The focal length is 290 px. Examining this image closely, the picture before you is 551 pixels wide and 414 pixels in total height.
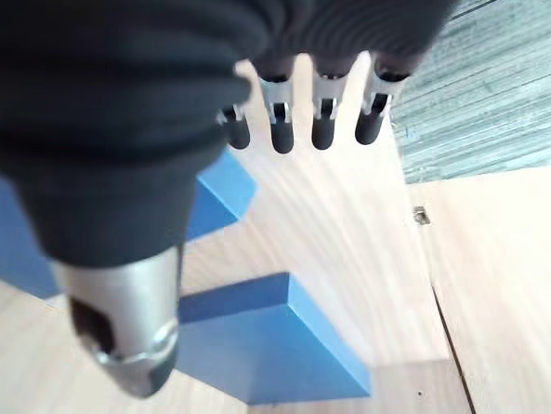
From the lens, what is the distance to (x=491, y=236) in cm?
61.4

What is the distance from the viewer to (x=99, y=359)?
2.81 inches

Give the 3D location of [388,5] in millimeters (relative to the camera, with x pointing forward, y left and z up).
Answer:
(72, -26, 47)

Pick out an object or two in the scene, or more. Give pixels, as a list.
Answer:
- small metal fitting [420,215]

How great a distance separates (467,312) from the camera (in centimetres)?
51.0

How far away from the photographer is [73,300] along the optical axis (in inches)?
2.51

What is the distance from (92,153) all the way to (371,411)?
55.7 centimetres

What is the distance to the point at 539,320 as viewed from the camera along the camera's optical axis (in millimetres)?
470

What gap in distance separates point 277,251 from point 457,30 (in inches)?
23.66

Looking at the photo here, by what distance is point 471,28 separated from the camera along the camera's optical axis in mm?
598

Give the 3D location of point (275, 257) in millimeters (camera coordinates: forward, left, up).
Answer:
(304, 0, -53)

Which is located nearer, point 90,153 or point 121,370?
point 90,153

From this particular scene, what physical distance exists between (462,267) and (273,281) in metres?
0.454

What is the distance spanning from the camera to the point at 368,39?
0.082 meters

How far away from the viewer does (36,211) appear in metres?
0.053

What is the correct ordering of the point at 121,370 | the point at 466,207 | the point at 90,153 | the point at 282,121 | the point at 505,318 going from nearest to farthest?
1. the point at 90,153
2. the point at 121,370
3. the point at 282,121
4. the point at 505,318
5. the point at 466,207

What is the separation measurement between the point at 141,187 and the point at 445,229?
0.733m

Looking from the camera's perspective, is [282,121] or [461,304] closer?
[282,121]
